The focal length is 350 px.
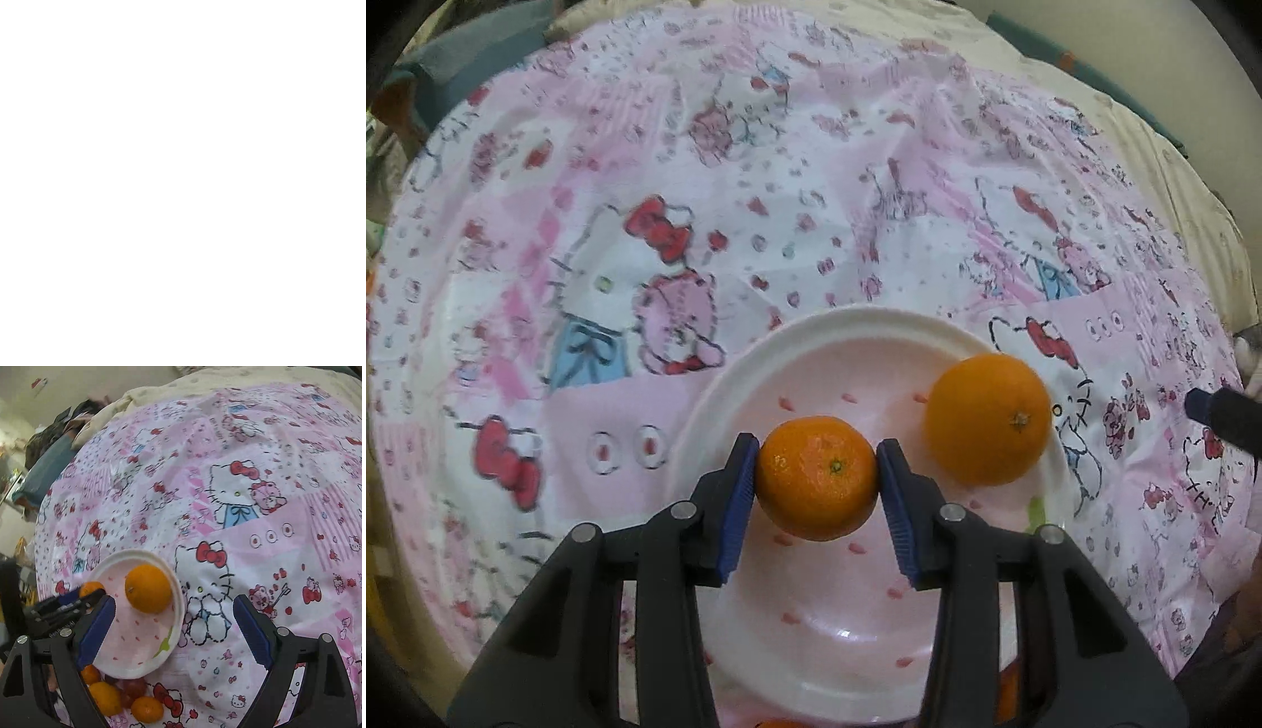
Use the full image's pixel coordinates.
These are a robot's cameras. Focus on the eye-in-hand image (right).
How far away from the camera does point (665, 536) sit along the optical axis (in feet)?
0.214

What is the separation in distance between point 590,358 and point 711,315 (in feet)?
0.212

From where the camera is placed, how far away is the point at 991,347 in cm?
17.6

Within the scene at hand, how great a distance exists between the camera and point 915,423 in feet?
0.568

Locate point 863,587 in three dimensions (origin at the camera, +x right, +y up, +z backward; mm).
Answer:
(22, -105, -133)

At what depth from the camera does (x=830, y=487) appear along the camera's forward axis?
0.100m

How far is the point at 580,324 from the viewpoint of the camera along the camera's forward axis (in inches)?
5.78

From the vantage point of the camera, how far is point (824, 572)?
134 mm

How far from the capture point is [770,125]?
0.806 ft

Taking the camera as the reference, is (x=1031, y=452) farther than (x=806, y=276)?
No

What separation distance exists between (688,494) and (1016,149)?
0.427m

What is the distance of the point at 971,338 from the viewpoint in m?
0.175

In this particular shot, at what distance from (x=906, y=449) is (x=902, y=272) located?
0.107m

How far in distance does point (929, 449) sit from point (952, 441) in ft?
0.106

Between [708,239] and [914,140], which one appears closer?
[708,239]

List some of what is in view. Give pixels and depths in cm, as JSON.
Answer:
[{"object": "mandarin", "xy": [815, 477], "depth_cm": 10.1}, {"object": "plate", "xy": [871, 329], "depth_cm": 17.1}]

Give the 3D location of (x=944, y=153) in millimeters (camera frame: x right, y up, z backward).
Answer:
(128, 205, -282)

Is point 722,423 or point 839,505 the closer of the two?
point 839,505
